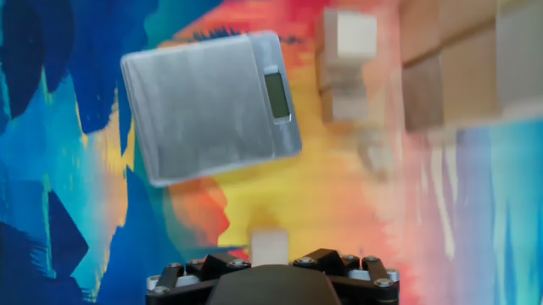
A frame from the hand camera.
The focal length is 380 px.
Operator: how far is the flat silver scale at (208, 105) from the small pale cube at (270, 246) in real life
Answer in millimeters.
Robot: 121
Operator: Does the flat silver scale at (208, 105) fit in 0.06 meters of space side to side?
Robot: nope
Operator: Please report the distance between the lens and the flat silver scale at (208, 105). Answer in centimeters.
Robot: 30.6
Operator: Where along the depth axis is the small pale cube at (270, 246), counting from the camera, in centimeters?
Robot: 29.6
